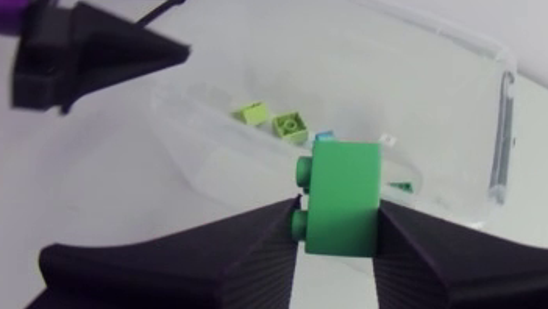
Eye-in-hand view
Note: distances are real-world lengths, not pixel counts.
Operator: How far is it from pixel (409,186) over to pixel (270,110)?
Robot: I'd say 19 cm.
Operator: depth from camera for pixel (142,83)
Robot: Roughly 48 cm.
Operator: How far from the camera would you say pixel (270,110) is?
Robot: Looks like 43 cm.
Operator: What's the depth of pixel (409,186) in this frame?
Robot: Depth: 34 cm.
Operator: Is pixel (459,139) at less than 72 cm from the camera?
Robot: yes
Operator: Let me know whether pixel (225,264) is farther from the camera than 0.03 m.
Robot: yes
